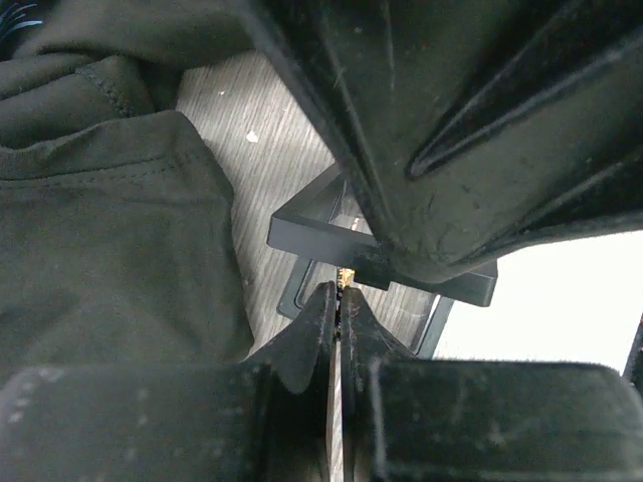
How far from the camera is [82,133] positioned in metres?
0.148

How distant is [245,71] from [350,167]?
17.8 cm

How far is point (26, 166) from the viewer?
141 millimetres

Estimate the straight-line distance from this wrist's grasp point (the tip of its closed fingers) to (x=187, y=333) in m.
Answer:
0.068

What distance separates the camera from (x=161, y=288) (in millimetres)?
175

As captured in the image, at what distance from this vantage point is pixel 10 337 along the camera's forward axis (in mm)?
177

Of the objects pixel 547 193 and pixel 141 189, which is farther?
pixel 141 189

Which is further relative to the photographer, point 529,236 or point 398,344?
point 398,344

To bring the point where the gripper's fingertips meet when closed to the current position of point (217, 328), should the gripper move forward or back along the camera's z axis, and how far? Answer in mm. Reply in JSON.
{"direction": "forward", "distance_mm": 31}

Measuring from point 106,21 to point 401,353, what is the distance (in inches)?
6.47

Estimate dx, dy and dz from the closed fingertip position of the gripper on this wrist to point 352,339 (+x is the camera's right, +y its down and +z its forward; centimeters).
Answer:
(0.2, 0.2, -5.8)

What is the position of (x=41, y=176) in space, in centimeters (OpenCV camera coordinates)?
(-9.3, -2.2, 14.9)

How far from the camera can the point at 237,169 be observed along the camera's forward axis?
0.704 ft

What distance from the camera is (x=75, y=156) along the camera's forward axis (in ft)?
0.496

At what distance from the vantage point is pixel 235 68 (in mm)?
221

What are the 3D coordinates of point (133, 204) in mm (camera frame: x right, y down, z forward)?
(-74, -15, 175)

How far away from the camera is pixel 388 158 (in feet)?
0.209

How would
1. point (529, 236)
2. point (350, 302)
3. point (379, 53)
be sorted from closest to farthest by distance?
point (379, 53), point (529, 236), point (350, 302)

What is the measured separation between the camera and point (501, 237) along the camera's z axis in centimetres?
7.3

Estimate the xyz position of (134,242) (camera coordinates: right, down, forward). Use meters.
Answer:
(-0.074, 0.001, 0.175)

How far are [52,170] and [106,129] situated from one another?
22 millimetres

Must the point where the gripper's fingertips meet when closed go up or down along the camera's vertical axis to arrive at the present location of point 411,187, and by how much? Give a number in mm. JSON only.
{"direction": "up", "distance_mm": 27}

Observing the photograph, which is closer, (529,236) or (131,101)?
(529,236)

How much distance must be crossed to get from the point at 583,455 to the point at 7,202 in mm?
178

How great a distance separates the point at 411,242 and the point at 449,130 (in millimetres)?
29

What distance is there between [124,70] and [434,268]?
151 millimetres

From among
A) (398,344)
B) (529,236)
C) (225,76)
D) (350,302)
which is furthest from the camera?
(225,76)
